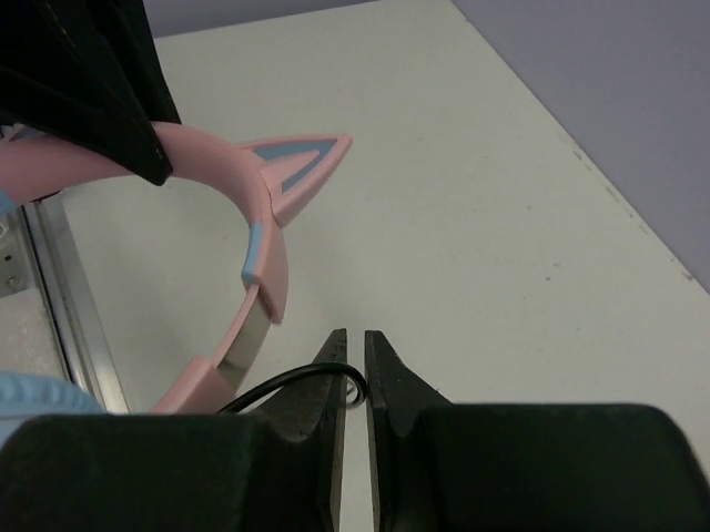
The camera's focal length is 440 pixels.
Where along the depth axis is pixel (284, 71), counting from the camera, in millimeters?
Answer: 638
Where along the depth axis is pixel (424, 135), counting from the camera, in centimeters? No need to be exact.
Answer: 63
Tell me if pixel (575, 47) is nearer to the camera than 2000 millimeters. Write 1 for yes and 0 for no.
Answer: 1
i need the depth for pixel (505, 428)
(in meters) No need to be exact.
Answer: 0.04
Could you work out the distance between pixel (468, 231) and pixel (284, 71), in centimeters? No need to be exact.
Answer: 36
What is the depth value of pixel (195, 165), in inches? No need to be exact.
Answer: 8
